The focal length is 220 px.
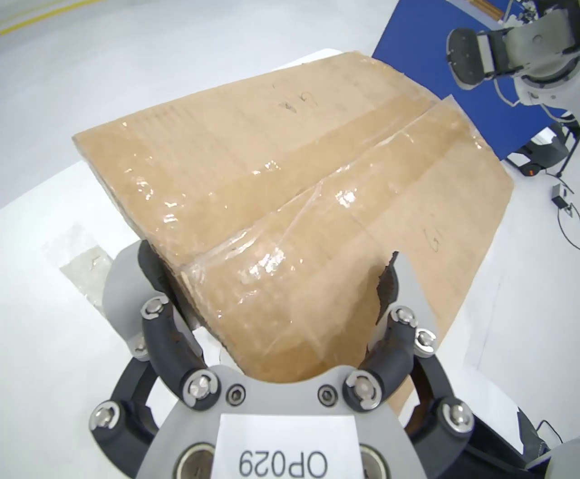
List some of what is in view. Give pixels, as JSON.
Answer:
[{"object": "small clear plastic bag", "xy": [86, 267]}]

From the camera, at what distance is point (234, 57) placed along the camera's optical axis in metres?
1.548

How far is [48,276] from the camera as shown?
2.196ft

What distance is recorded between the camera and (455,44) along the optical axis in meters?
0.205

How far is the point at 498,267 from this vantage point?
1.287 m

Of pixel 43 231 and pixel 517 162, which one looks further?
pixel 517 162

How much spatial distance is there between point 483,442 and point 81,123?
2.091 meters

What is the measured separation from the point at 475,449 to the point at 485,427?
0.228ft

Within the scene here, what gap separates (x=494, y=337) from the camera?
1.079 m

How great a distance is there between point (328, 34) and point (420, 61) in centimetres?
195.2

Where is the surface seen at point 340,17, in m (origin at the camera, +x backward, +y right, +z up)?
(-2.292, 0.667, 2.576)

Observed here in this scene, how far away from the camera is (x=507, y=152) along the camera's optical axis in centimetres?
70.5

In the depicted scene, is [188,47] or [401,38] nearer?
[401,38]

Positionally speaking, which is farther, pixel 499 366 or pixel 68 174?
pixel 499 366

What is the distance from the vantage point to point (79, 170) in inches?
11.37

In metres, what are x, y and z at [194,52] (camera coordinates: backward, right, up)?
(-1.475, -0.627, 1.375)

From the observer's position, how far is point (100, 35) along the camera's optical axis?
1370 millimetres

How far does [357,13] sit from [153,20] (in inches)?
95.51
